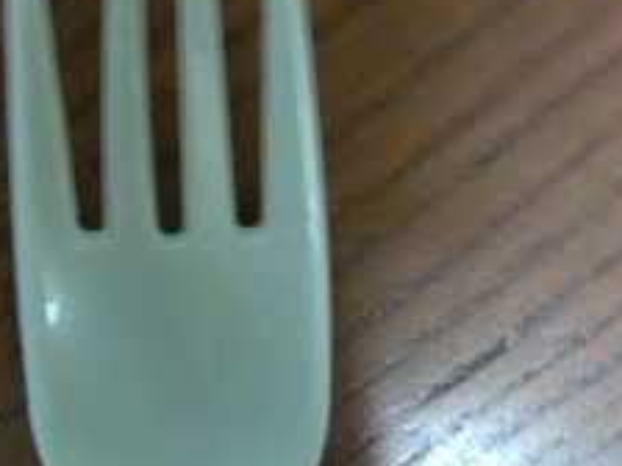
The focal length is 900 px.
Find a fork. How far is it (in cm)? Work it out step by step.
Pixel: (173, 320)
Edge pixels: (29, 394), (328, 379)
Size in the image = √((328 − 29)² + (394 − 379)²) = 299 px
Actual size ≈ 2.5 cm
Distance from the camera = focal length × actual size / size in the image = 900 × 2.5 / 299 = 7.5 cm
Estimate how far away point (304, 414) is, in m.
0.075
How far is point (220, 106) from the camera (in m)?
0.069
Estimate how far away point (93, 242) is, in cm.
7.1
